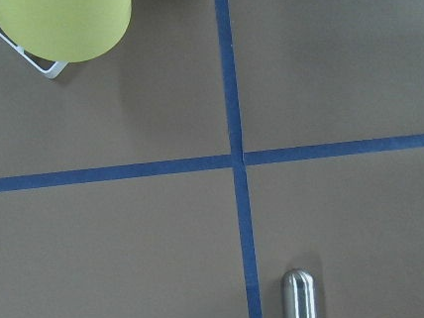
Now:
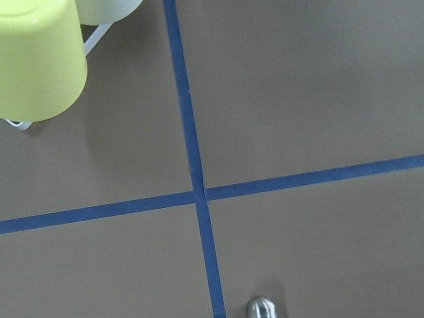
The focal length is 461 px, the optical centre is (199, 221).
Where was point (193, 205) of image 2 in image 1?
[230, 169]
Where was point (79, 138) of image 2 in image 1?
[111, 90]
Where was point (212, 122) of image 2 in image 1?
[255, 80]
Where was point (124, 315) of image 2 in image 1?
[151, 282]
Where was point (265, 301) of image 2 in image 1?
[302, 274]
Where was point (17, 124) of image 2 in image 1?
[47, 69]
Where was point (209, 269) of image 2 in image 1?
[244, 239]
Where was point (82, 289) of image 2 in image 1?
[108, 253]
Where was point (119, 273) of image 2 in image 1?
[148, 238]
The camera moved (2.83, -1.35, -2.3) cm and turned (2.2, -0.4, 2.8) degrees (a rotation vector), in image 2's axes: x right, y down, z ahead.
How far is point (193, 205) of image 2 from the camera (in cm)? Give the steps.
Same point in image 1: (230, 169)
Lens distortion: small
With the camera's turn undone = (230, 169) rotated by (-2.2, 0.4, -2.8) degrees = (231, 185)
Shift in x = 231 - 193 = 38 px
Pixels from centre = 231 - 199 = 32 px
Depth = (focal length * move right - pixels from centre * move ahead) / shift = (461 * 2.83 - 32 * (-2.3)) / 38 = (1304.63 - (-73.6)) / 38 = 1378.23 / 38 = 36.3 cm
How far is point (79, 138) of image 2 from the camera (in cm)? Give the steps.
Same point in image 1: (111, 90)
Lens distortion: small
With the camera's turn undone = (111, 90) rotated by (-2.2, 0.4, -2.8) degrees = (109, 113)
Shift in x = 109 - 79 = 30 px
Pixels from centre = 109 - 199 = -90 px
Depth = (focal length * move right - pixels from centre * move ahead) / shift = (461 * 2.83 - (-90) * (-2.3)) / 30 = (1304.63 - 207) / 30 = 1097.63 / 30 = 36.6 cm
